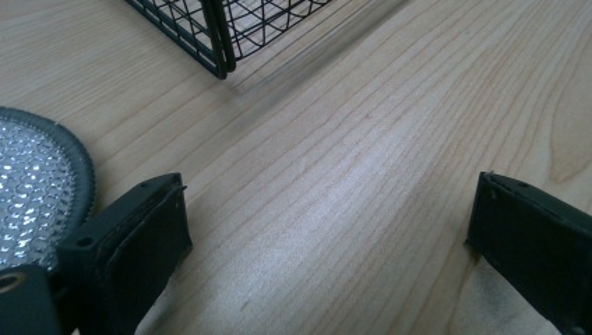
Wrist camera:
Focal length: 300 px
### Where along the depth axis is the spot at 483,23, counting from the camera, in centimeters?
Looks like 13.9 cm.

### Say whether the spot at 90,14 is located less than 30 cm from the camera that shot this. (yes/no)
yes

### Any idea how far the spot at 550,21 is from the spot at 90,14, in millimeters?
Looks like 215 mm.

